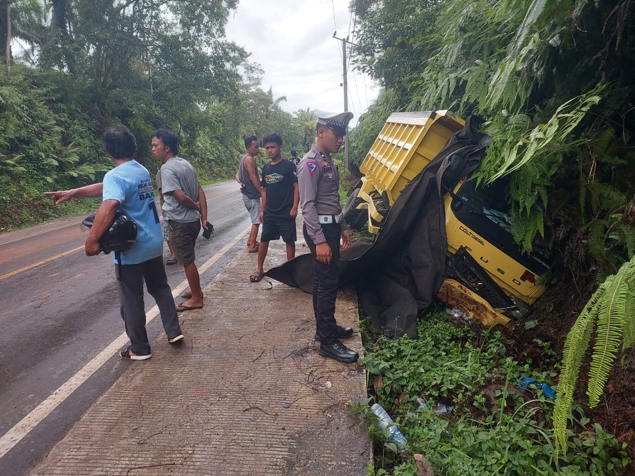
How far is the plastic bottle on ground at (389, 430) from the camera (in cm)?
233.2
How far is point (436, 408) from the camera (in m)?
2.594
